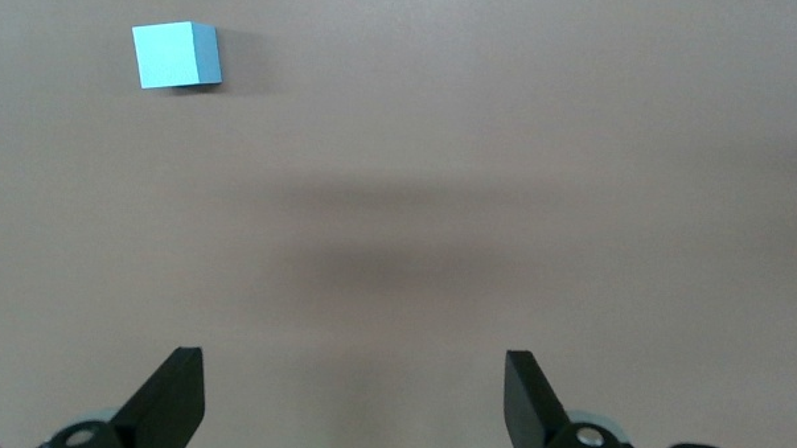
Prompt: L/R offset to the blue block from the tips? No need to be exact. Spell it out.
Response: Left twenty centimetres.

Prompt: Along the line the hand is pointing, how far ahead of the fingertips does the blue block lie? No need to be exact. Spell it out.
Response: Thirty-five centimetres.

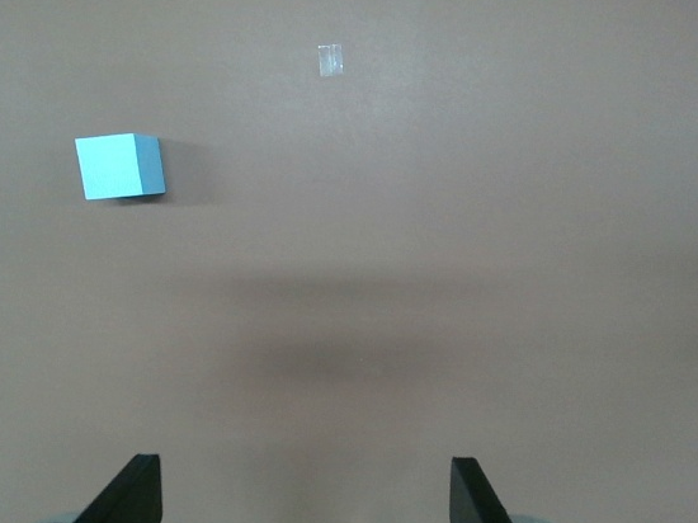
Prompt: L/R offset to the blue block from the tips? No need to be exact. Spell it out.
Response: Left twenty centimetres.

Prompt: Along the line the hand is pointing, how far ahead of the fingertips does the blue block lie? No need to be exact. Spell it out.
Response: Thirty-three centimetres.

